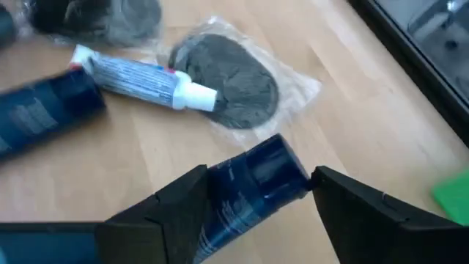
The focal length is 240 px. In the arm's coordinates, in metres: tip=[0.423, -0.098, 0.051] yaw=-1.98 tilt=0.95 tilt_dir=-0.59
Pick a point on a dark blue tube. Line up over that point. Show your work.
Dark blue tube: pixel (245, 186)
Spot straight below the gripper: (259, 174)
Gap right in the image ≈ -0.009 m
Gap up in the image ≈ -0.009 m
Image right, in the arm's axes = (cos(yaw), sin(yaw)) = (cos(-1.98), sin(-1.98)) = (-0.398, -0.917)
Image up, in the arm's axes = (-sin(yaw), cos(yaw)) = (0.917, -0.398)
Move = gap right · image right + gap up · image up = -0.009 · (-0.398, -0.917) + (-0.009) · (0.917, -0.398) = (-0.005, 0.012) m
New position = tip + move = (0.423, -0.098) + (-0.005, 0.012) = (0.418, -0.086) m
Length of the move = √((-0.005)² + 0.012²) = 0.013 m
Lined up already (within 0.02 m)? 0.013 < 0.02, so yes
